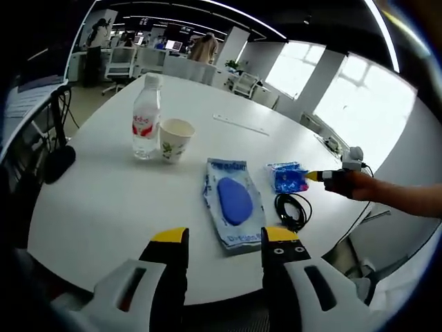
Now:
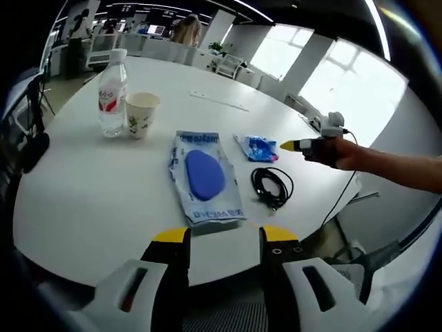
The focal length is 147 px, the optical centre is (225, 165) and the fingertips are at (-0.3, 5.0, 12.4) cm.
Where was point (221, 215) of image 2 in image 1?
[251, 239]
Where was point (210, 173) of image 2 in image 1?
[240, 200]
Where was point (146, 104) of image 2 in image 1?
[182, 132]
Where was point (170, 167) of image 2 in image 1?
[205, 194]
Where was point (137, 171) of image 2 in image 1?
[173, 196]
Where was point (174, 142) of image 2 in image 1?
[206, 169]
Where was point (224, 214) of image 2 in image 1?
[254, 237]
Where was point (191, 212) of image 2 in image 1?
[226, 236]
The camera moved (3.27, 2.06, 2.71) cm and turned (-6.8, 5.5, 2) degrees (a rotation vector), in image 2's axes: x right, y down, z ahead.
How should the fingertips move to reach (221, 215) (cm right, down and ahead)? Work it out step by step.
In image 1: (251, 239)
Lens distortion: too large to triangulate
Estimated depth ≈ 21.9 cm
Right of the camera ≈ -0.7 cm
Down from the camera ≈ 7.9 cm
Offset = (right, down, depth) − fingertips = (-0.7, 7.9, 21.9) − (-0.3, 5.0, 12.4) = (-0.4, 2.9, 9.5) cm
If I closed now, would that point be between the fingertips? no
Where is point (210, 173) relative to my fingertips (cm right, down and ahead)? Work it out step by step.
In image 1: (240, 200)
Lens distortion: small
Without the rotation = (240, 200) rotated by (6.8, -5.5, -2) degrees = (227, 182)
Disparity in x = 227 − 210 = 17 px
Pixels from centre = 227 − 225 = 2 px
Depth = (focal length × move right − pixels from centre × move ahead) ÷ disparity = (147 × 3.27 − 2 × 2.71) ÷ 17 = (480.69 − 5.42) ÷ 17 = 475.27 ÷ 17 = 28.0 cm
Right of the camera ≈ -2.8 cm
Down from the camera ≈ 1.7 cm
Offset = (right, down, depth) − fingertips = (-2.8, 1.7, 28.0) − (-0.3, 5.0, 12.4) = (-2.5, -3.3, 15.6) cm
If I closed now, would that point be between the fingertips? no
